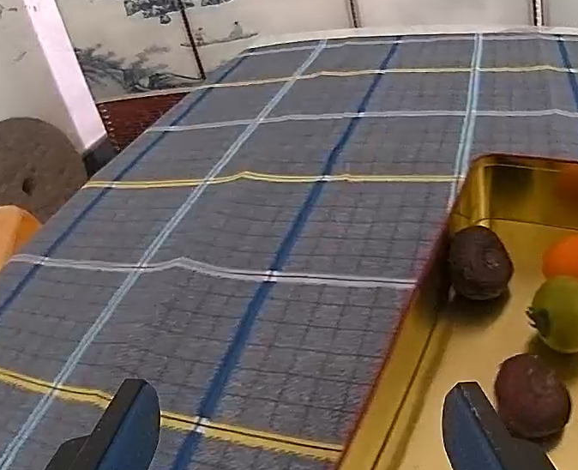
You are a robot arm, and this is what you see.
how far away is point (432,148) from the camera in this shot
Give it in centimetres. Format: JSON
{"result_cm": 40.2}

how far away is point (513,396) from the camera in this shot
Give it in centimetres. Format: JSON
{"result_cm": 18.9}

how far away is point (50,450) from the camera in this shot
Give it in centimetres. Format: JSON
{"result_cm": 24.7}

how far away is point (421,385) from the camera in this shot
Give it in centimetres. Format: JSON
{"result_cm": 23.6}

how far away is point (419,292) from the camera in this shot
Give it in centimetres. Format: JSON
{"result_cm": 22.1}

